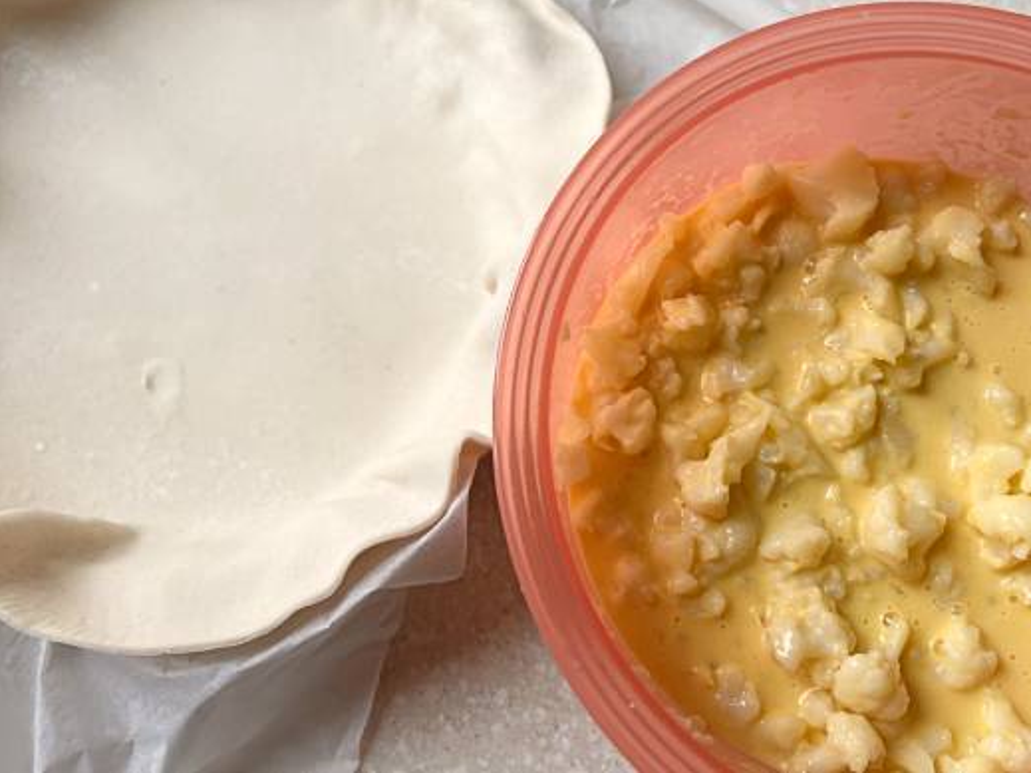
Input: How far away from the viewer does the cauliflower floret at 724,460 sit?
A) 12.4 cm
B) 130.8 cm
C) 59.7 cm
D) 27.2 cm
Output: C
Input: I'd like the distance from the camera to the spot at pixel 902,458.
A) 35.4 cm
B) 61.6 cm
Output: B
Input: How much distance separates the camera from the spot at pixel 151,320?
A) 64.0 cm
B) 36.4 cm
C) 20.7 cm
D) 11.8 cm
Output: A
